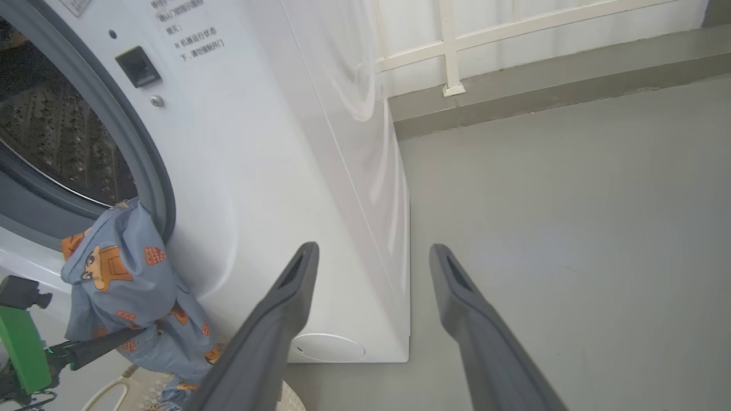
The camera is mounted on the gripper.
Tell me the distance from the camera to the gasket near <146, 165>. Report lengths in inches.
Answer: ~8.5in.
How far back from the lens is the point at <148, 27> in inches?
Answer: ~5.2in.
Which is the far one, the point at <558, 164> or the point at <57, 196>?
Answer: The point at <558, 164>.
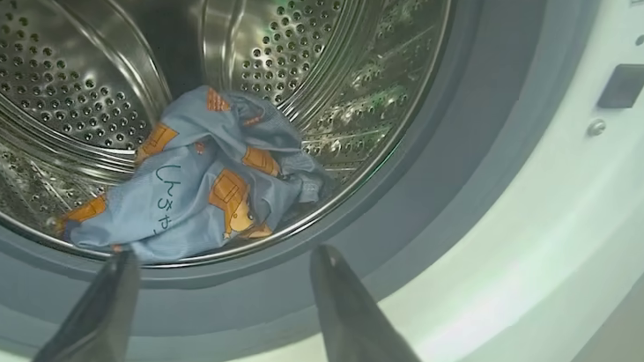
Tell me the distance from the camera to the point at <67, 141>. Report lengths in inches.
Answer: ~19.5in.
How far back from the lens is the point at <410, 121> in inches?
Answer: ~11.5in.
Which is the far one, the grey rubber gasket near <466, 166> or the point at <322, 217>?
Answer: The point at <322, 217>.
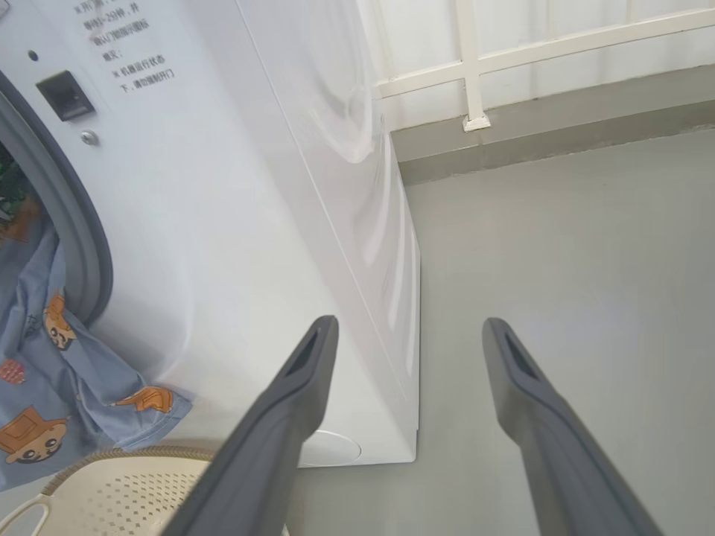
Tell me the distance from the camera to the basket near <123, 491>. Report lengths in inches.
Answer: ~17.8in.
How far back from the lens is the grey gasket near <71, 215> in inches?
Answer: ~9.5in.
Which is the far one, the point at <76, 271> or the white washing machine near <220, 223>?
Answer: The point at <76, 271>.
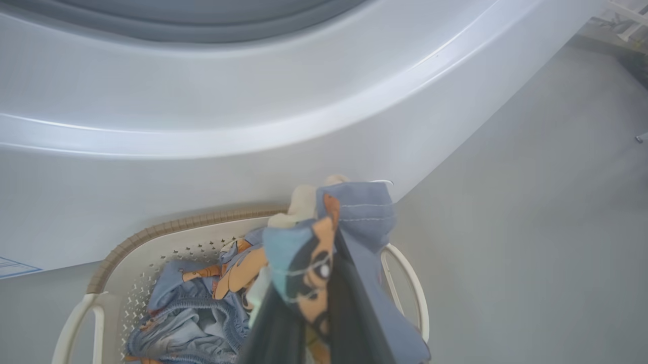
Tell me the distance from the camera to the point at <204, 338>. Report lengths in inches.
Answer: ~10.3in.
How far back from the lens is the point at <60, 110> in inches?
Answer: ~5.3in.
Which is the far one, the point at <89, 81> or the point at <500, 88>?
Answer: The point at <500, 88>.
